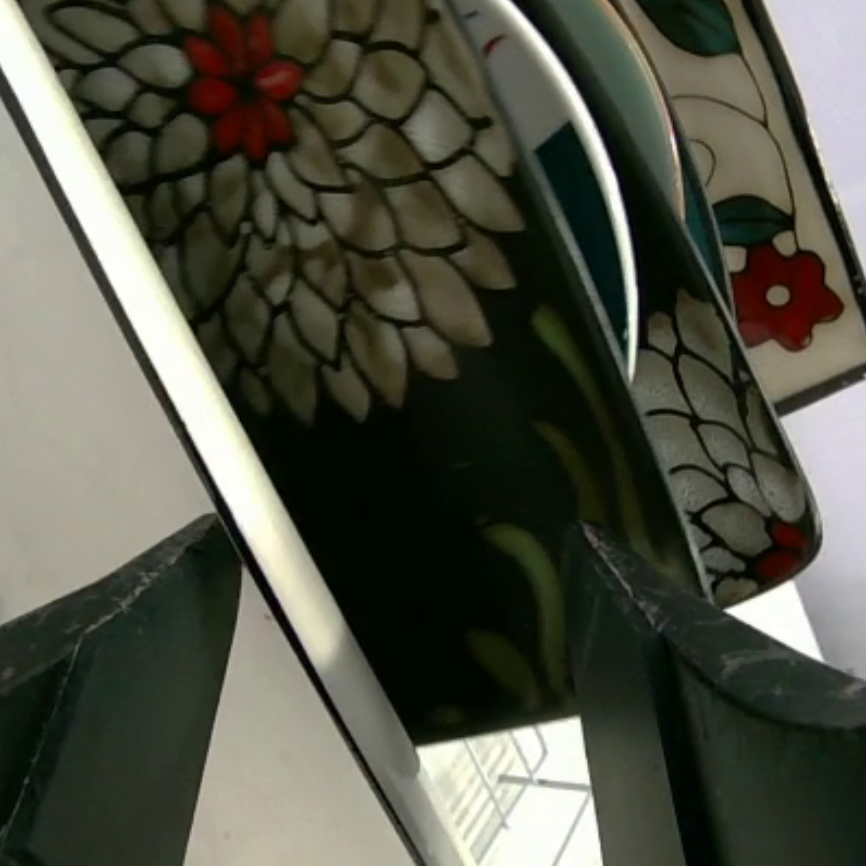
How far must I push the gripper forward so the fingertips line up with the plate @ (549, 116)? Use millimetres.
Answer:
87
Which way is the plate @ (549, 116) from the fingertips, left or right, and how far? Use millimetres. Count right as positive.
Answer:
+30
